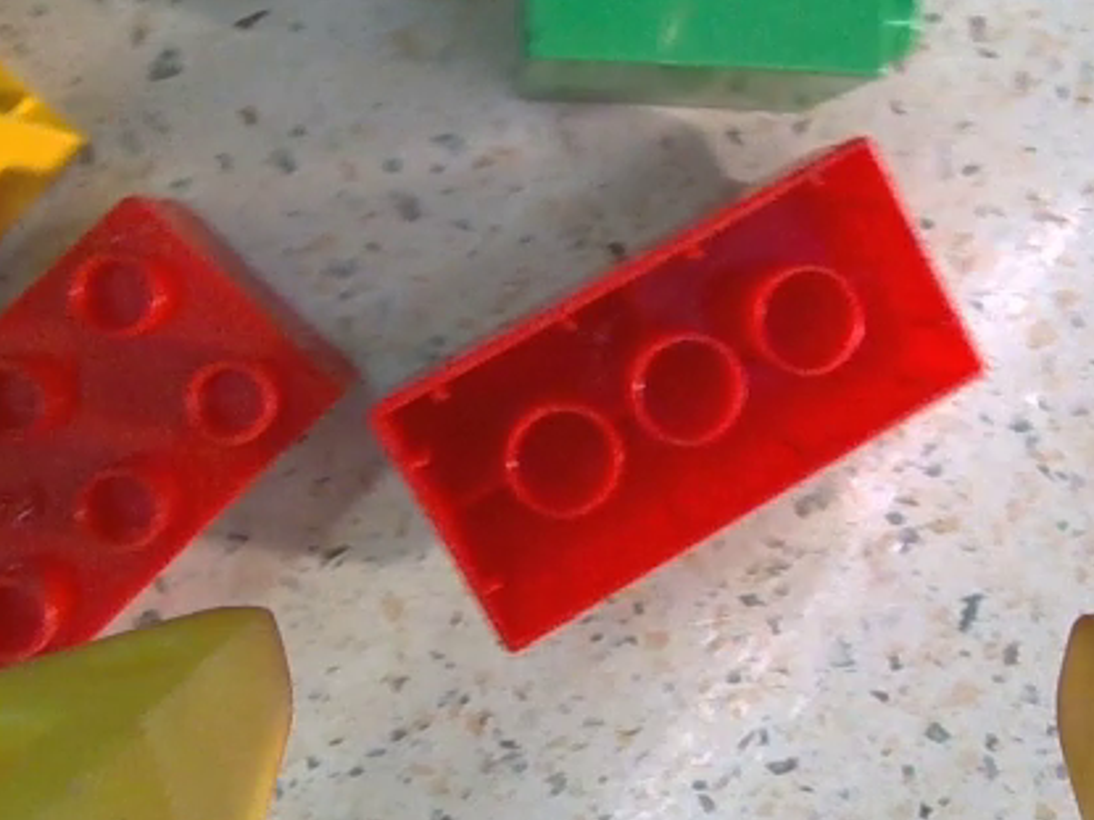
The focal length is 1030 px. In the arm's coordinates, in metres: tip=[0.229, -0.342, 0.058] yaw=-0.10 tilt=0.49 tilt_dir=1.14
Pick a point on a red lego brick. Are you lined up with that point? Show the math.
Red lego brick: pixel (618, 425)
Where the gripper would land: (639, 597)
Error right in the picture ≈ -0.002 m
Error up in the picture ≈ 0.018 m
Picture right, in the arm's axes = (cos(yaw), sin(yaw)) = (cos(-0.10), sin(-0.10)) = (0.995, -0.100)
Picture up, in the arm's axes = (-sin(yaw), cos(yaw)) = (0.100, 0.995)
Move = error right × picture right + error up × picture up = -0.002 × (0.995, -0.100) + 0.018 × (0.100, 0.995) = (0.000, 0.018) m
Goal = tip + move = (0.229, -0.342) + (0.000, 0.018) = (0.229, -0.324) m
Length of the move = √(0.000² + 0.018²) = 0.018 m
Lined up (within 0.02 m)? 0.018 < 0.02, so yes
